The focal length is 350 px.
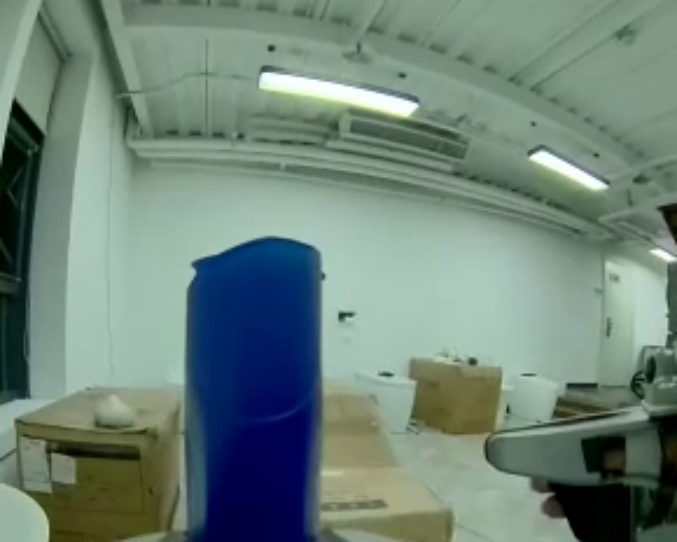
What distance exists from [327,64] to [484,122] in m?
1.549

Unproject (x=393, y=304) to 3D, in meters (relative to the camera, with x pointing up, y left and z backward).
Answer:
(-0.341, -0.575, -3.775)

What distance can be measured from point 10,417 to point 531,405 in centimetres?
475.1

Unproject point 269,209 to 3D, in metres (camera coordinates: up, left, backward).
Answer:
(0.620, 0.653, -3.488)

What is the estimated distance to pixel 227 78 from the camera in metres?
2.631

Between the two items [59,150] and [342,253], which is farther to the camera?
[342,253]

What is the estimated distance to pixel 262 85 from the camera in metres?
2.345

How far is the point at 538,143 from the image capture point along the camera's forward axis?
354.3 cm

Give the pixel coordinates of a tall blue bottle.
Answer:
(253, 529)

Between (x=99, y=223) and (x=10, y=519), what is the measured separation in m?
2.139

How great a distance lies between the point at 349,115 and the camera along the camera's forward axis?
304.3 cm

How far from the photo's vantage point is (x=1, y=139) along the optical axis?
2.982ft

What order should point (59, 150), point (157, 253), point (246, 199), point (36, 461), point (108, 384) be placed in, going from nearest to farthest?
point (36, 461) → point (59, 150) → point (108, 384) → point (157, 253) → point (246, 199)

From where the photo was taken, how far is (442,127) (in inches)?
121.88

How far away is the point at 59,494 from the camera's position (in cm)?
66.7

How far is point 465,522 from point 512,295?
3.429 meters

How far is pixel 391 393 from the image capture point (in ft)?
9.749

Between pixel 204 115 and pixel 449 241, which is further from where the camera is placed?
pixel 449 241
